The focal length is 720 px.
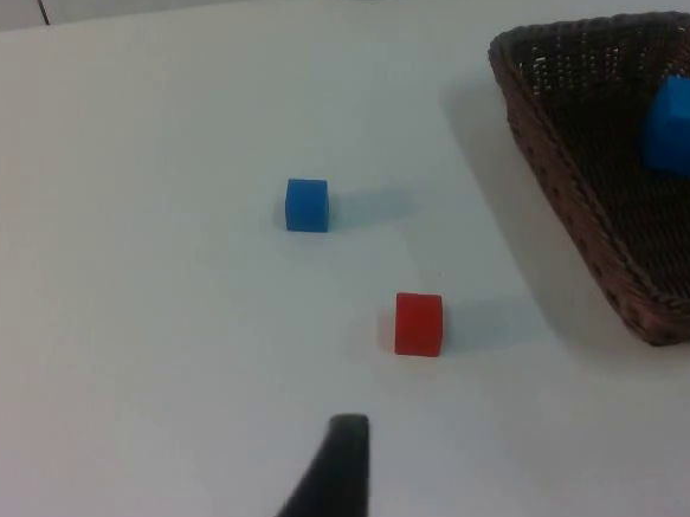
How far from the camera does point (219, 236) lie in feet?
1.75

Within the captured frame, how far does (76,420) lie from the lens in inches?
17.03

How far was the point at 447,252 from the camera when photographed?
20.60 inches

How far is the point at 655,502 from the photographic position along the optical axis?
403 mm

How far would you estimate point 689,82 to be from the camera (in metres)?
0.55

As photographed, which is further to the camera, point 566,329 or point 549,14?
point 549,14

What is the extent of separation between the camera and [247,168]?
0.58 m

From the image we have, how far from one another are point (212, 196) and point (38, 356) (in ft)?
0.56

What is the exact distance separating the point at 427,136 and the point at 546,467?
298 millimetres

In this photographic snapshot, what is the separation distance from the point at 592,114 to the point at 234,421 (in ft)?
1.29

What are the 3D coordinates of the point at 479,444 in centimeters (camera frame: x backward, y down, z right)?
(-42.5, 10.9, 7.9)

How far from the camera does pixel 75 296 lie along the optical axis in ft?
1.62

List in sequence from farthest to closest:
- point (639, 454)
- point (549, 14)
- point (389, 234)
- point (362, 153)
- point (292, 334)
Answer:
point (549, 14) > point (362, 153) > point (389, 234) > point (292, 334) > point (639, 454)

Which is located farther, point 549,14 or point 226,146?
point 549,14

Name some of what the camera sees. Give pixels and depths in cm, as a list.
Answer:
- red block (419, 325): 45.4 cm

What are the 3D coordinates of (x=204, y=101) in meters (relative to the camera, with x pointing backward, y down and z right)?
(-0.638, -0.137, -0.123)

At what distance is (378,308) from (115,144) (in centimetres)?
26.7

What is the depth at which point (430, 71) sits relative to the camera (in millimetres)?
670
